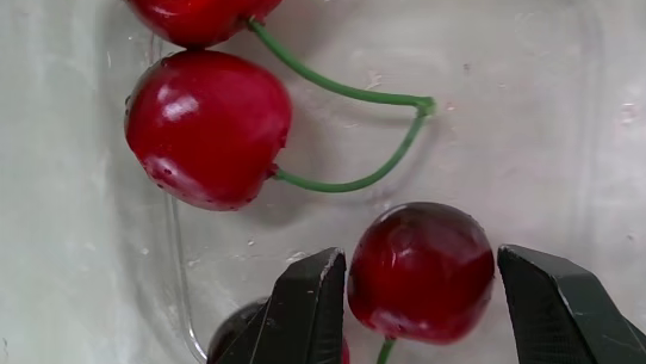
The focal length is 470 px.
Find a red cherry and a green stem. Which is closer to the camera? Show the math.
Red cherry: pixel (207, 121), depth ≈ 9.2 cm
Green stem: pixel (379, 361), depth ≈ 12.0 cm
Comparison: 9.2 < 12.0
Closer to the camera: red cherry
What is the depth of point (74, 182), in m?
0.12
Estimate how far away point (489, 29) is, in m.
0.11
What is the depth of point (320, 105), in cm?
10.9
